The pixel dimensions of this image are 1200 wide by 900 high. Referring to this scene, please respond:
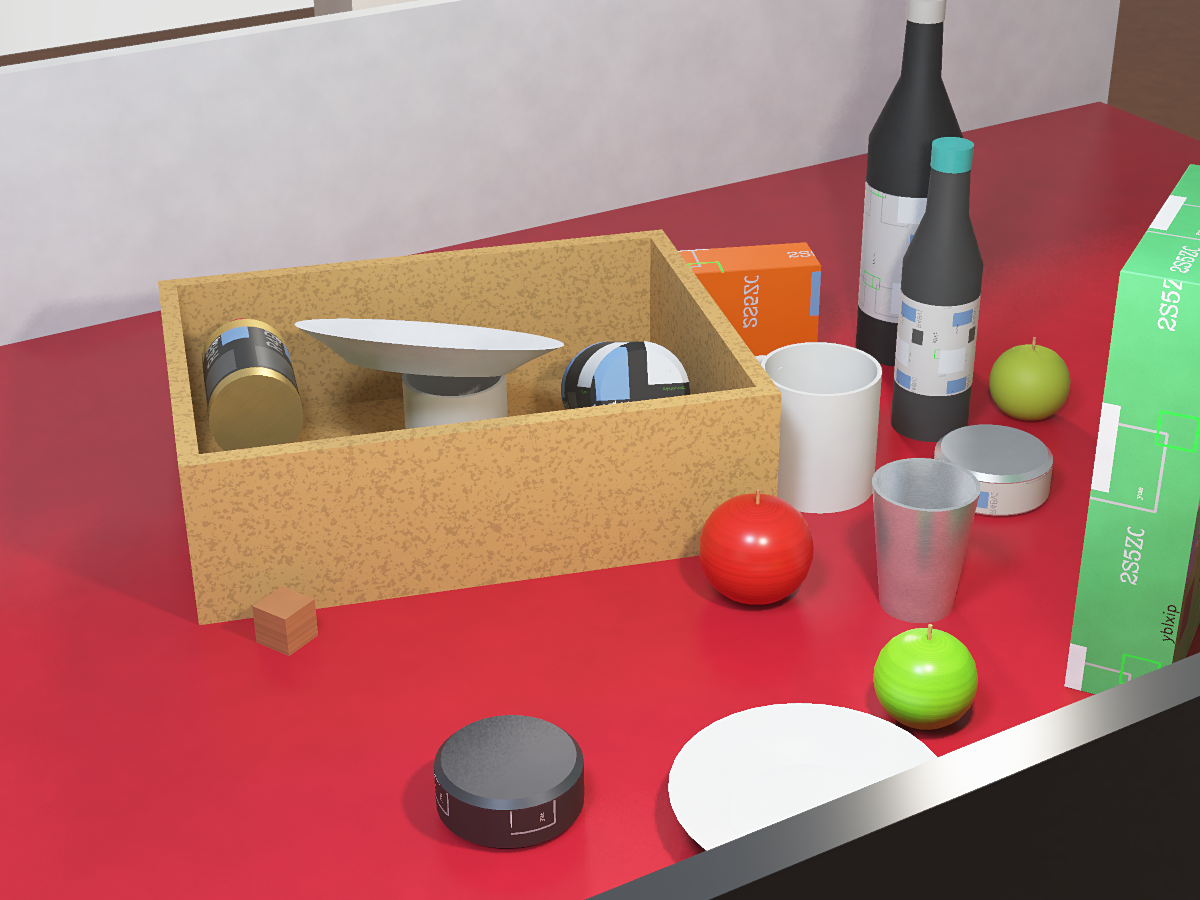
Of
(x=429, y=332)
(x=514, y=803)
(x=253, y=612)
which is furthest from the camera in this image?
(x=429, y=332)

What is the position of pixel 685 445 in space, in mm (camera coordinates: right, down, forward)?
(58, -3, 1287)

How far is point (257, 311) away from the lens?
1475mm

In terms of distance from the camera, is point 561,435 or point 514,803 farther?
point 561,435

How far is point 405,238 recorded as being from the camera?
179.5 centimetres

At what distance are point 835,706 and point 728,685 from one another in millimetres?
83

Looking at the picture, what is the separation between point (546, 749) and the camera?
1.08 meters

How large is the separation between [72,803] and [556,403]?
0.56 m

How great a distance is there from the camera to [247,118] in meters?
1.66

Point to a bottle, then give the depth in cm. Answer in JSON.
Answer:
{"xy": [939, 304], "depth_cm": 141.8}

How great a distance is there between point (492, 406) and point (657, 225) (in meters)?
0.54

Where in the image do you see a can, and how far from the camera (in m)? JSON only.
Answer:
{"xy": [1001, 467], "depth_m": 1.367}

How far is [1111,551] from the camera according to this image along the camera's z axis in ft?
3.73

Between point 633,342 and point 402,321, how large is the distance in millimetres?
188

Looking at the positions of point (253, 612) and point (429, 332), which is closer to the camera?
point (253, 612)

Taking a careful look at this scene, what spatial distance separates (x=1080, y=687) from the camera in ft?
3.90

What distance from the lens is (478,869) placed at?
1.05 m

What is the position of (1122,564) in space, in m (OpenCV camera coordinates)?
(0.311, 0.068, 1.136)

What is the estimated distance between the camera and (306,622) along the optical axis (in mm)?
1235
